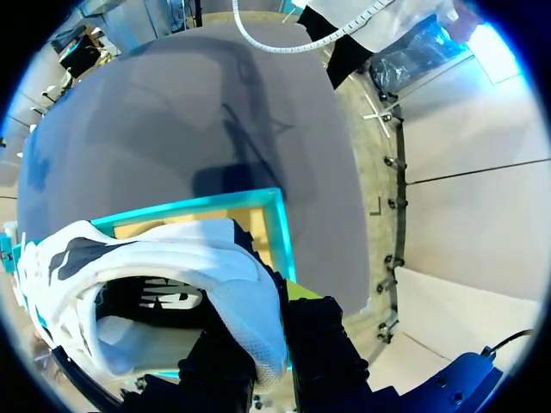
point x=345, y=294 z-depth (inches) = 15.5
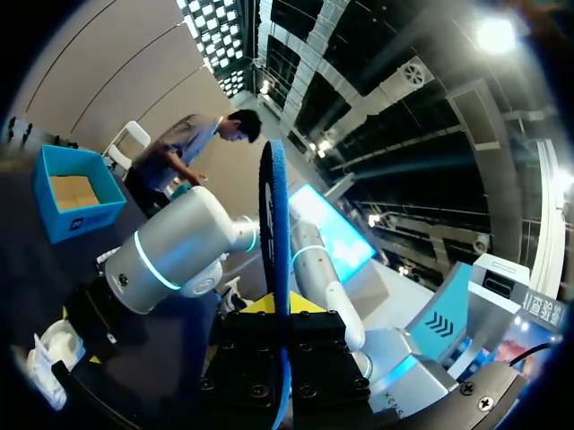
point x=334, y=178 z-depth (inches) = 367.4
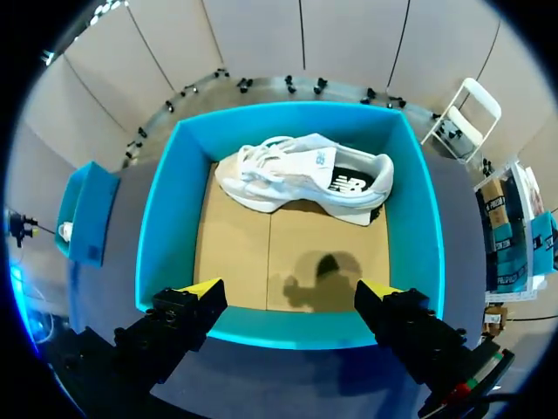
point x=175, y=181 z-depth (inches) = 10.0
